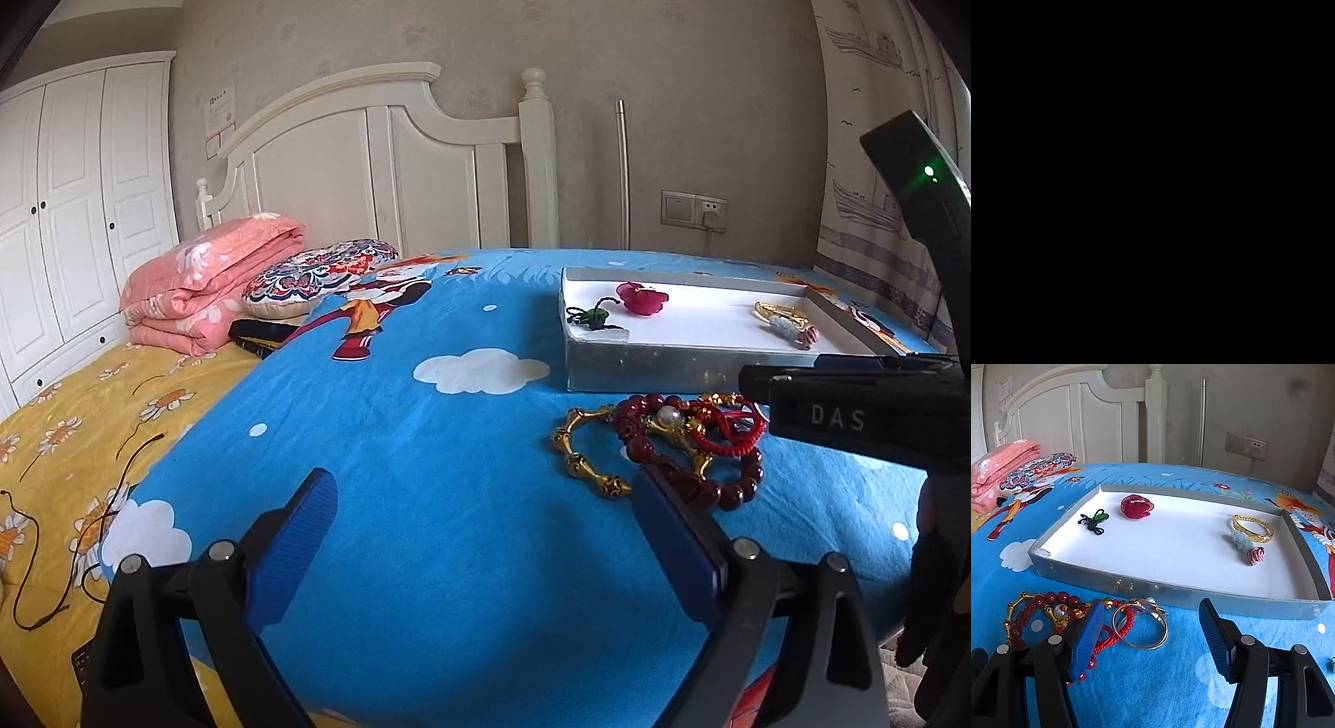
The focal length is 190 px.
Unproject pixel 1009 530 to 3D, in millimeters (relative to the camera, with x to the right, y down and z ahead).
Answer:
(-239, -28, 249)

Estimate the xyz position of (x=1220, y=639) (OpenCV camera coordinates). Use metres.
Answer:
(0.031, 0.043, 0.076)

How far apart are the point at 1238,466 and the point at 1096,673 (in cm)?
85.2

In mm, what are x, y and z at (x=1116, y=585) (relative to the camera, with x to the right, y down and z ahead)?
(-30, 31, 148)

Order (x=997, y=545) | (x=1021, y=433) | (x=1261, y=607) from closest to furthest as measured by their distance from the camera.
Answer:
(x=1261, y=607), (x=997, y=545), (x=1021, y=433)

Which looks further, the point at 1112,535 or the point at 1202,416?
the point at 1202,416

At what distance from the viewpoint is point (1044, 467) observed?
61.3cm

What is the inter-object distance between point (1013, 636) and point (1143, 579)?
0.115 meters

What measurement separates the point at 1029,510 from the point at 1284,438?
903 millimetres

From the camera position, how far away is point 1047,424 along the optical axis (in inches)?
33.59

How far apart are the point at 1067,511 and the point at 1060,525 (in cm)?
2.2

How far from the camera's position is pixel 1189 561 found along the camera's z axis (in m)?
0.193

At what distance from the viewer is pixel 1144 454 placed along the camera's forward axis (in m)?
0.807

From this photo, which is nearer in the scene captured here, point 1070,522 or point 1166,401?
point 1070,522

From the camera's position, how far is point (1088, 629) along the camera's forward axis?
0.084 m

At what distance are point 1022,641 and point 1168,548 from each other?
17.0 cm

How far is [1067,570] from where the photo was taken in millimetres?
152

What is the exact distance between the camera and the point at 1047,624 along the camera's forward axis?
0.134 meters

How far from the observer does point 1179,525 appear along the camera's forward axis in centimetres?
24.2

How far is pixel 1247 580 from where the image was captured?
0.172 meters

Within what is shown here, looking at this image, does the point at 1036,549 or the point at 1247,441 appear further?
the point at 1247,441

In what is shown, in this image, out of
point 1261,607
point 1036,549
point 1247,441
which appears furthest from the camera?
point 1247,441

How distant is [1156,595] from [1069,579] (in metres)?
0.083
